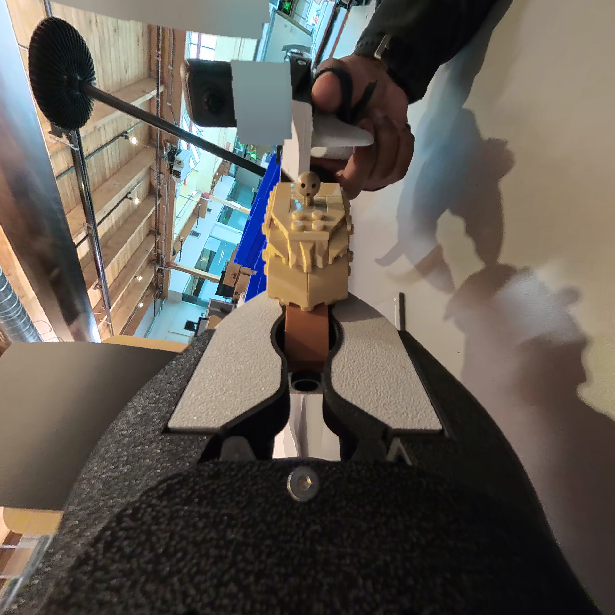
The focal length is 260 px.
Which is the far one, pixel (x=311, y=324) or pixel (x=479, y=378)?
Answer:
pixel (x=479, y=378)
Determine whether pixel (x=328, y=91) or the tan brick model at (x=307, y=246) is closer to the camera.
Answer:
tan brick model at (x=307, y=246)
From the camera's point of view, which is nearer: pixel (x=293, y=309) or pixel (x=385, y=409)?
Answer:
pixel (x=385, y=409)
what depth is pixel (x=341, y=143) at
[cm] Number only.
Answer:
16.3
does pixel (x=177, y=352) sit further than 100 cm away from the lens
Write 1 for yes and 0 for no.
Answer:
0
